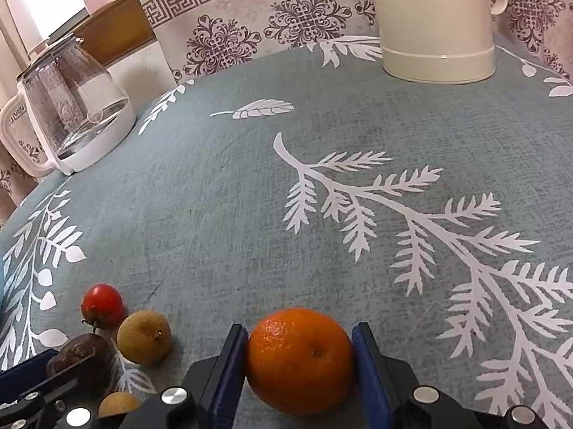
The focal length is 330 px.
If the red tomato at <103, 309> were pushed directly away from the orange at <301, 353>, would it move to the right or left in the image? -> left
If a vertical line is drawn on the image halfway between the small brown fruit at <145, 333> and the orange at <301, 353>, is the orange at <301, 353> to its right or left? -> right
